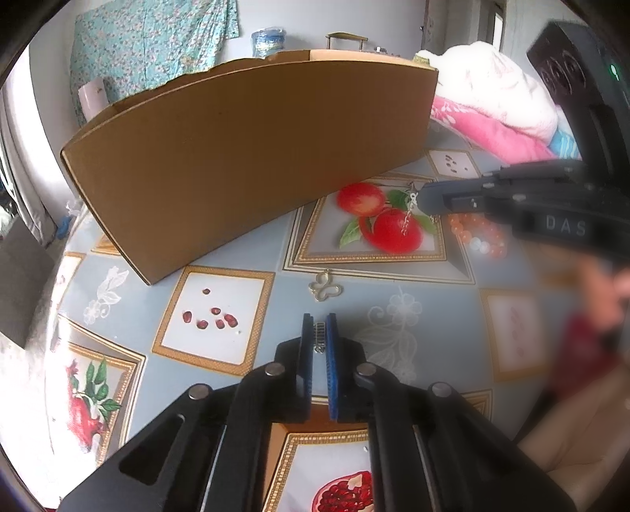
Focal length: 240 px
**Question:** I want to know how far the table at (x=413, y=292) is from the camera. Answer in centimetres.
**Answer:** Approximately 13.6cm.

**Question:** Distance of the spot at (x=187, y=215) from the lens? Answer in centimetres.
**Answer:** 12.5cm or so.

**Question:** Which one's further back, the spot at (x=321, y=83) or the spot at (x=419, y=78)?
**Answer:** I think the spot at (x=419, y=78).

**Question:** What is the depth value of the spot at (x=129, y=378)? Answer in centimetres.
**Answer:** Depth: 10.0cm.

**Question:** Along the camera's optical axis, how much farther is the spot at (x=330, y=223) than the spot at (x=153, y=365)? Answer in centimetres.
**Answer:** Approximately 6.4cm.

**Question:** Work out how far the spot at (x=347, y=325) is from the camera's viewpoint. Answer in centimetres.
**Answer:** About 12.5cm.

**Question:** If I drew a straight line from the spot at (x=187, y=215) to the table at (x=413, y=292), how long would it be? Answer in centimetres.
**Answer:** Somewhere around 14.1cm.

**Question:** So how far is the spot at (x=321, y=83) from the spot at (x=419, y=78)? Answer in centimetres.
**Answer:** I get 10.4cm.

